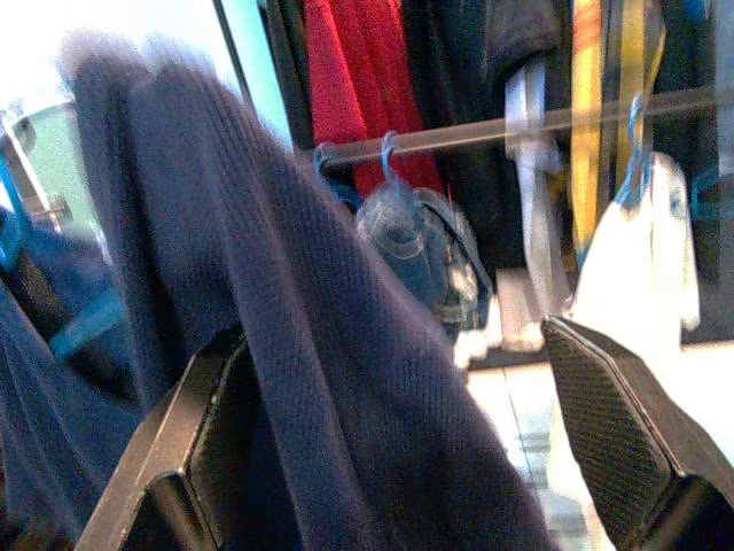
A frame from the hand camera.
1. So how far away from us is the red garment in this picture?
approx. 770 millimeters
